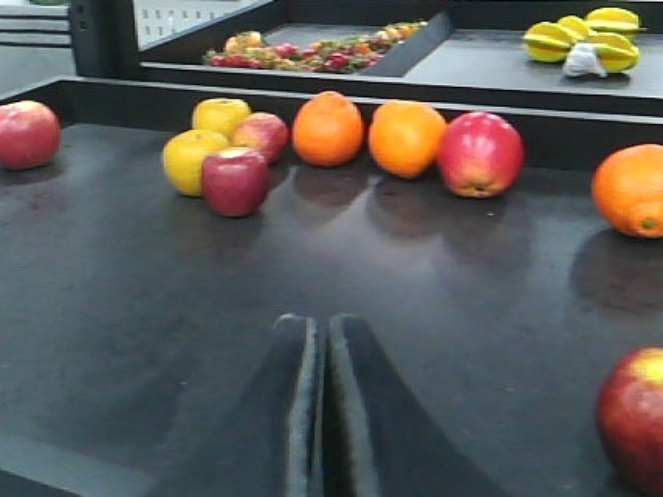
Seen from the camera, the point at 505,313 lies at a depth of 66.3 centimetres.
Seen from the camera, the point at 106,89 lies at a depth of 116.7 centimetres.
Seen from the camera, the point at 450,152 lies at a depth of 86.3 centimetres.
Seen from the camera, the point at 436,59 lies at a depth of 149.1 centimetres.
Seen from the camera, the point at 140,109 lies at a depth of 116.1 centimetres.
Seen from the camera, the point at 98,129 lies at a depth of 117.6 centimetres.
